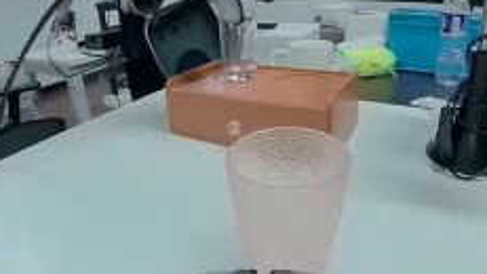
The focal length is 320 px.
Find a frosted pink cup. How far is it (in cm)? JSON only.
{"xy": [287, 194], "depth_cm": 16.0}
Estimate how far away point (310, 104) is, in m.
0.351
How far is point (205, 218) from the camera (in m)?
0.288
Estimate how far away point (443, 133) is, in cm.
33.3
